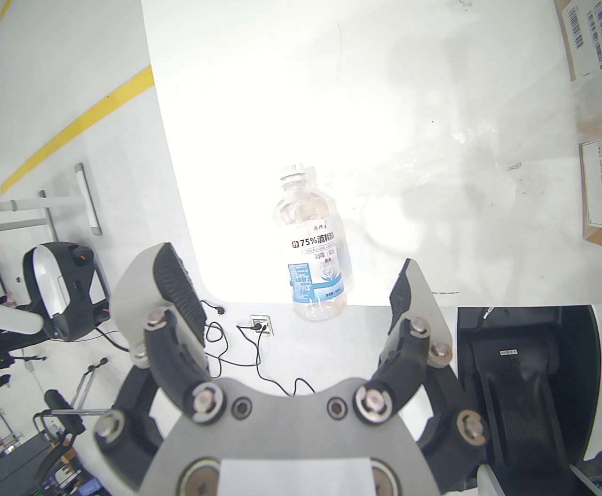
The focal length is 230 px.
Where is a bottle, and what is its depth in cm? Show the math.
Position in the image: (302, 216)
Edge pixels: (291, 165), (325, 319)
Size in the image = sqrt((325 - 291)**2 + (319 - 165)**2) = 158 px
True size ~ 17.5 cm
Distance from the camera = focal length * true size / size in the image = 230 * 17.5 / 158 = 25.5 cm
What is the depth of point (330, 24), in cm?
23.0
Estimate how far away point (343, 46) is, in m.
0.231
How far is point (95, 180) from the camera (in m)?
1.399
